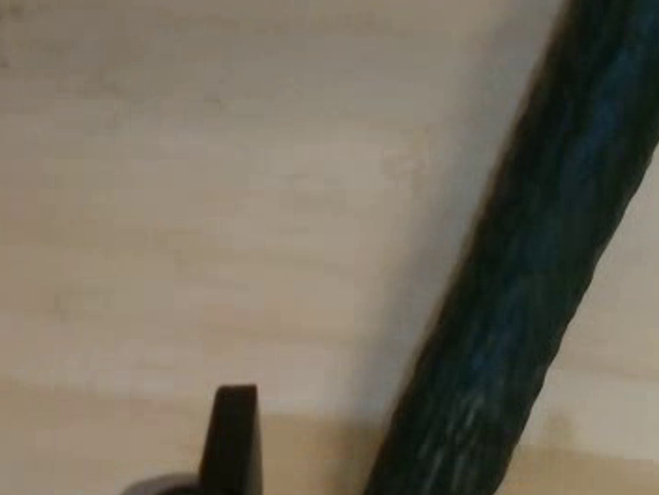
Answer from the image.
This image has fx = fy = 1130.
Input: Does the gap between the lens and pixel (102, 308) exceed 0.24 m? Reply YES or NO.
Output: YES.
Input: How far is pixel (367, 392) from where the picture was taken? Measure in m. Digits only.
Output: 0.370
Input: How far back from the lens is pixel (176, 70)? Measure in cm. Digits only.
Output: 38.2
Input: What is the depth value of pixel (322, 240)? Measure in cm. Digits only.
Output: 37.3
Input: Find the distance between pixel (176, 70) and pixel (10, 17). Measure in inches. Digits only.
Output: 2.5
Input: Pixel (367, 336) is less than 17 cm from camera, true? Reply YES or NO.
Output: NO.
